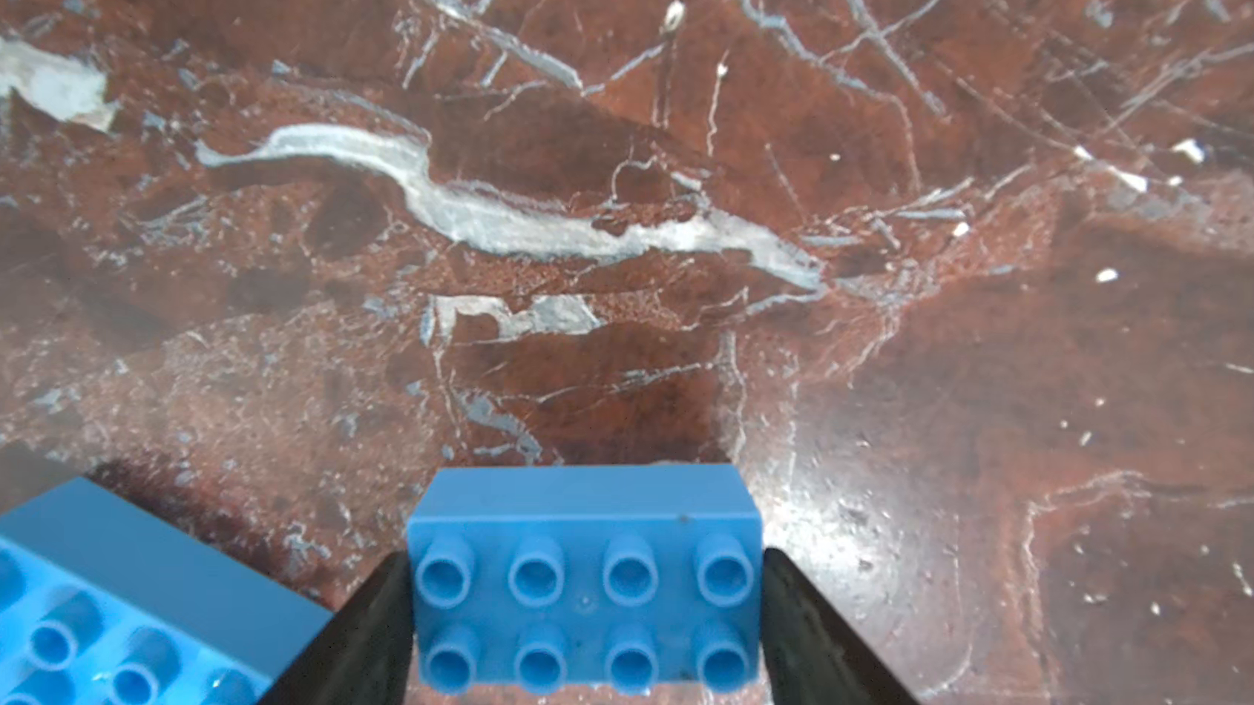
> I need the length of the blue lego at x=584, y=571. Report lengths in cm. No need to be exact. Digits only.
6
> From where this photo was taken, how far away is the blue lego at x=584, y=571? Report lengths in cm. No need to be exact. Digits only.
9
